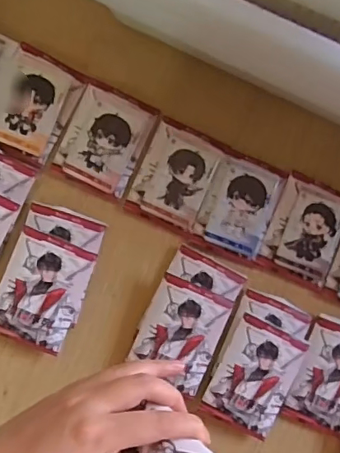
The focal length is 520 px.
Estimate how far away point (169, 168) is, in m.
0.500
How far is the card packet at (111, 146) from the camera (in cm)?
50.0
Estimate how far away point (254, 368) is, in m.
0.495
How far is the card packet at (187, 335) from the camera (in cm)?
49.3
